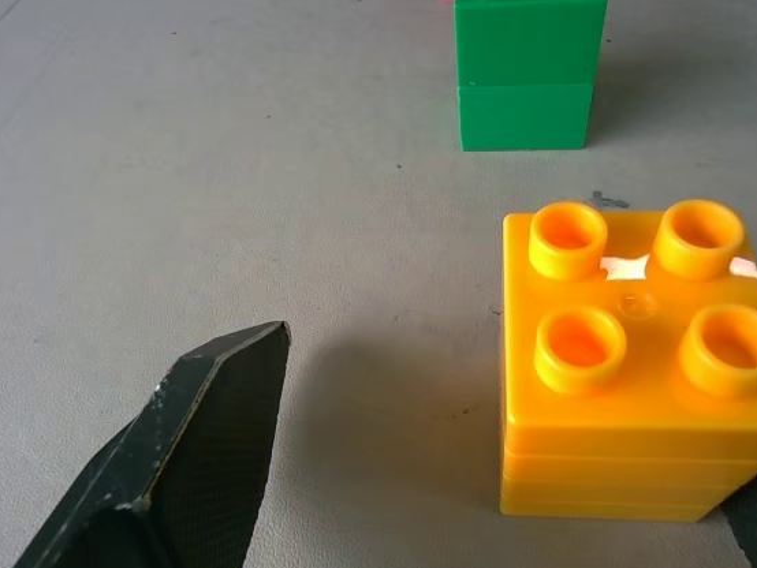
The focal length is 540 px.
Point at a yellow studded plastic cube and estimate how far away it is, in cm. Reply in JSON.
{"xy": [648, 362], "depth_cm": 6.4}
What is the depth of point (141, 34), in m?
0.185
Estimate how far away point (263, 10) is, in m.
0.186
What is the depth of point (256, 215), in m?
0.126
